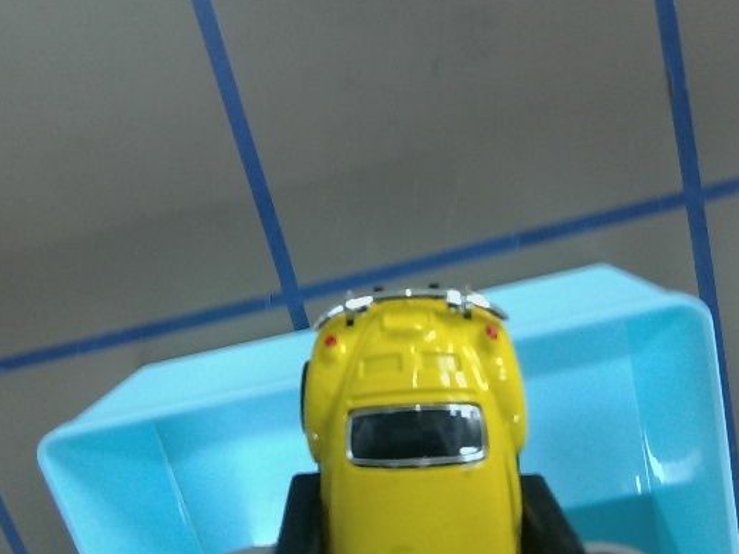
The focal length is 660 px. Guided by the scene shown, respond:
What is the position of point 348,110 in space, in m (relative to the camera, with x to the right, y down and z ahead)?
(-0.012, -0.093, 0.369)

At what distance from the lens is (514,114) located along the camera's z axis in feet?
1.195

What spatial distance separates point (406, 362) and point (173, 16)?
11.70 inches

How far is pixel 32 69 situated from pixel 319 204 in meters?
0.179

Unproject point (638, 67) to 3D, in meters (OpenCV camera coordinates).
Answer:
(0.144, -0.112, 0.354)

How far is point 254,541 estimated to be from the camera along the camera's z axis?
0.442 m

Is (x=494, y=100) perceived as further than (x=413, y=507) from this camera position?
Yes

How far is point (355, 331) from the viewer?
0.145m

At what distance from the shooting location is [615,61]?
0.354 meters

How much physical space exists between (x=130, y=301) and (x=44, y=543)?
7.61 inches

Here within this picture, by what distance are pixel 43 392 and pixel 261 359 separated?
0.164m

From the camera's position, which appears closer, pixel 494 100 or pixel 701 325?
pixel 701 325

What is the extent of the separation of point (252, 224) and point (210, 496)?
185mm

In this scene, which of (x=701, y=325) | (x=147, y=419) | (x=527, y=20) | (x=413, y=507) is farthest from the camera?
(x=527, y=20)

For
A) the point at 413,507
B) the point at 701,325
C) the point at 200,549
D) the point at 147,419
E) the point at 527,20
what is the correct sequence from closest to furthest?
1. the point at 413,507
2. the point at 701,325
3. the point at 147,419
4. the point at 527,20
5. the point at 200,549

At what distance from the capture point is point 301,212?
1.265ft

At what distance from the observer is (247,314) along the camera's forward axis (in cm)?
40.4

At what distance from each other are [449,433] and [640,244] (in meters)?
0.287

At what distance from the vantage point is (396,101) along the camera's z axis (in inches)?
14.41

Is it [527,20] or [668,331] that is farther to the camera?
[527,20]

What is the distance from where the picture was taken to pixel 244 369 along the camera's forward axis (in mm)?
352

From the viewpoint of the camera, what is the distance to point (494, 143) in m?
0.369

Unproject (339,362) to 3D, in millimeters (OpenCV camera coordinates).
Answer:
(-6, 18, 142)
